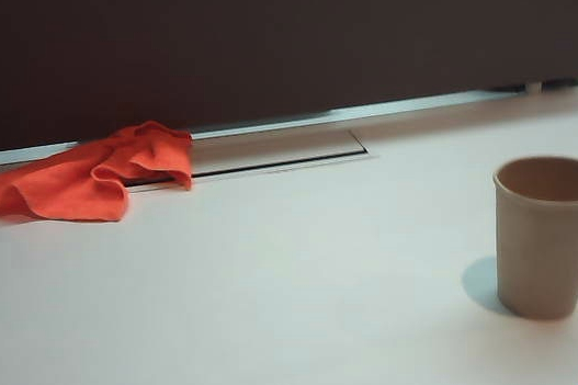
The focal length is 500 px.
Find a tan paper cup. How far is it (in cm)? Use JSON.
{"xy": [576, 187], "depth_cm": 34.2}
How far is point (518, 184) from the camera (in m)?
0.35
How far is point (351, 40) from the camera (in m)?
0.68
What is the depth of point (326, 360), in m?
0.32
